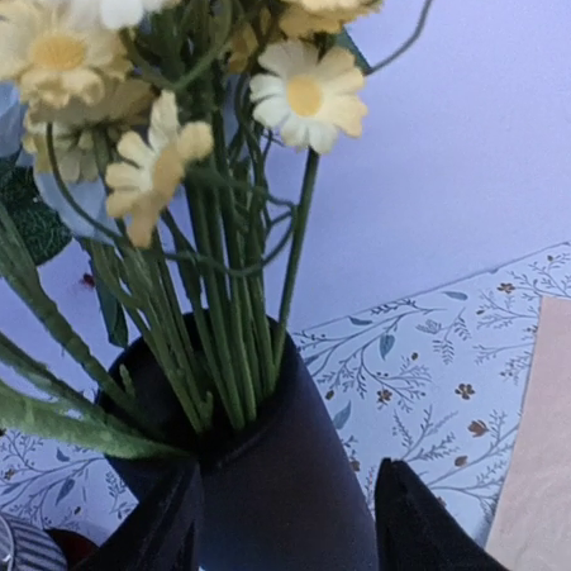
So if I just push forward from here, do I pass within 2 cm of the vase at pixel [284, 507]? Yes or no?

no

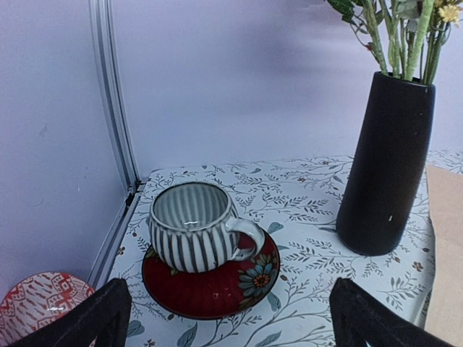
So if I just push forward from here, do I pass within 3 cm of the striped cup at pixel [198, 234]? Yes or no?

no

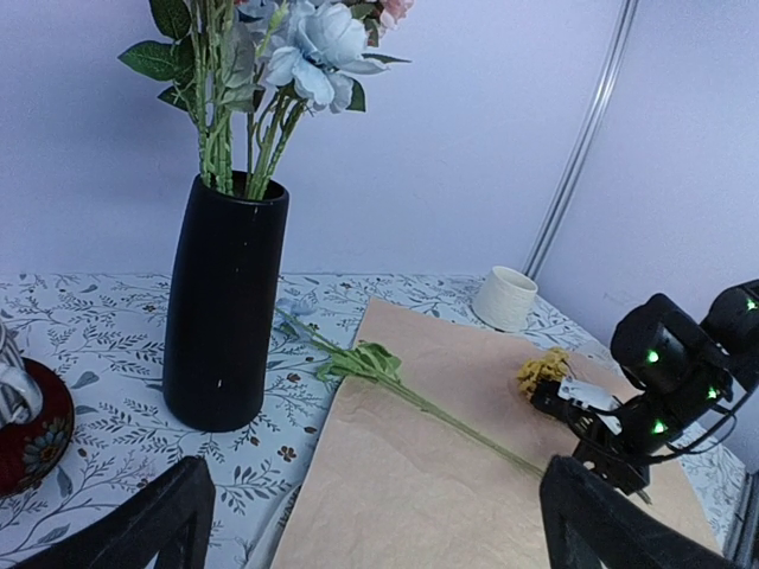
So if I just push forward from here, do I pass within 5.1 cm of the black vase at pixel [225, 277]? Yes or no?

no

